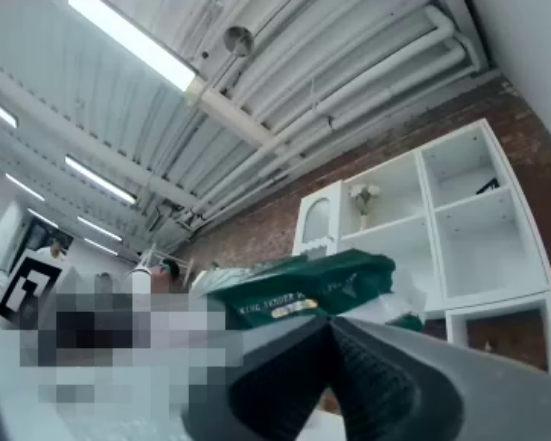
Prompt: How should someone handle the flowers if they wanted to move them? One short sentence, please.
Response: Lift them gently from low down, without squeezing the blooms.

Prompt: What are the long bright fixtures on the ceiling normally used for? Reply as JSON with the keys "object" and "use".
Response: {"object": "ceiling lights", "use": "lighting up the room"}

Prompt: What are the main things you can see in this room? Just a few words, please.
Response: Green bag, white shelves, flowers, ceiling pipes, lights, brick wall

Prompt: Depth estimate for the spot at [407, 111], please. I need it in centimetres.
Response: 130.9

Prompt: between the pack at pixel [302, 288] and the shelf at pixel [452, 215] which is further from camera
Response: shelf

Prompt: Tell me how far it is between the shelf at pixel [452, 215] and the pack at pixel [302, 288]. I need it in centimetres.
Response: 76.2

